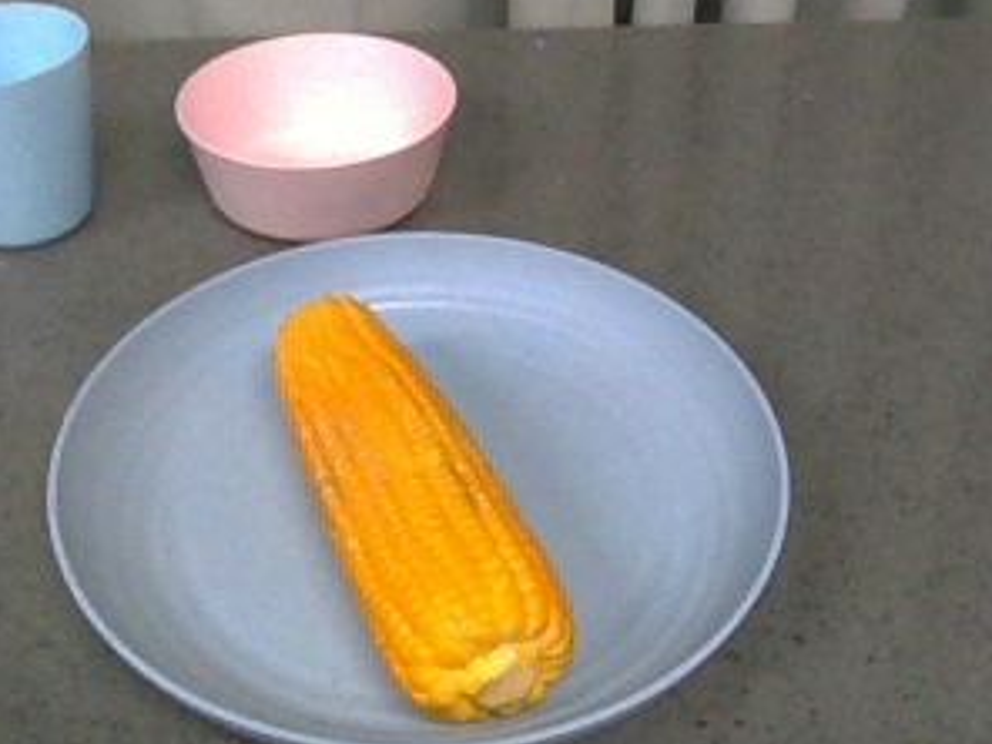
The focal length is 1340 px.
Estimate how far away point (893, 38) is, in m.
0.73
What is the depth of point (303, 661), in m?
0.37
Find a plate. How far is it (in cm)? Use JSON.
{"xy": [631, 437], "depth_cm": 44.5}
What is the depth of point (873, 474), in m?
0.44
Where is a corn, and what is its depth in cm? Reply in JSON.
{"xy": [460, 591], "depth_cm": 34.5}
